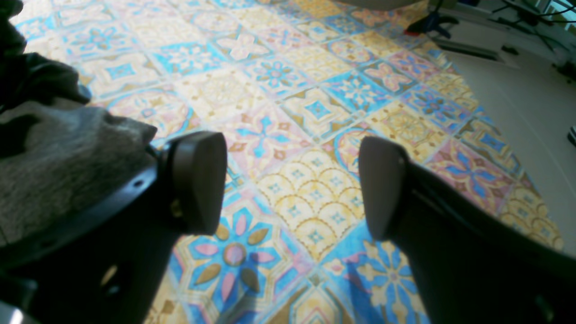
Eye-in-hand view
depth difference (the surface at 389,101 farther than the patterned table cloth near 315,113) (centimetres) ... 4.7
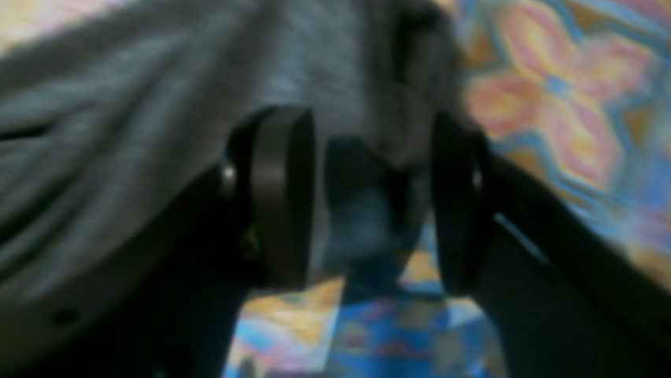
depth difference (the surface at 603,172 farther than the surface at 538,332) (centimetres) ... 9.0
